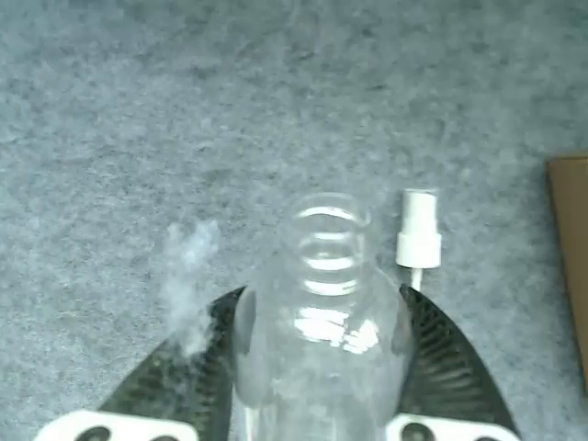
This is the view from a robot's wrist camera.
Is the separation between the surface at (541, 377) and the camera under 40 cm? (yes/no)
Yes.
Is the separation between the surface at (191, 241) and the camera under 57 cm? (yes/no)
Yes.
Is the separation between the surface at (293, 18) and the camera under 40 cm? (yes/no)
Yes.
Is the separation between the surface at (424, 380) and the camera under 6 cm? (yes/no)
No.
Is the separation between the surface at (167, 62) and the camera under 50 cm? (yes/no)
Yes.
